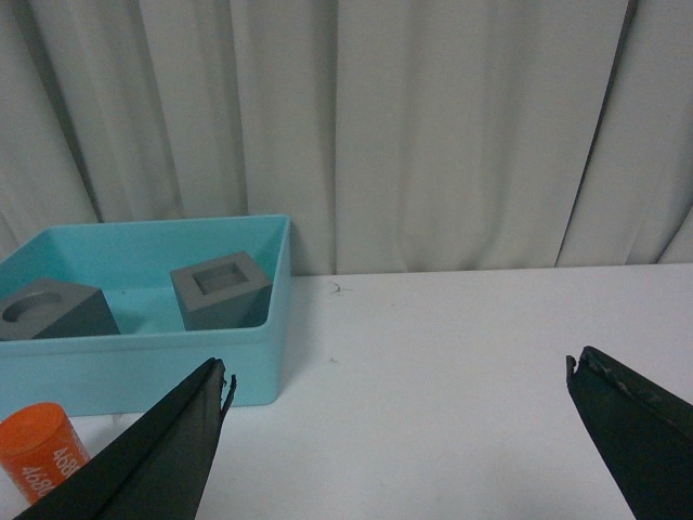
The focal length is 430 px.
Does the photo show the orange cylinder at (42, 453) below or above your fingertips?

Below.

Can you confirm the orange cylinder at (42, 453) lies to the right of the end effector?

Nope.

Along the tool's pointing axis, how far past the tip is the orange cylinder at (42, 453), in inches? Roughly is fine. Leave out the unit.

5

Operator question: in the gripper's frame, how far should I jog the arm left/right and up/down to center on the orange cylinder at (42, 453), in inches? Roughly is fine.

9 to the left, 8 down

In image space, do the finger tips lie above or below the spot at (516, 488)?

Above.

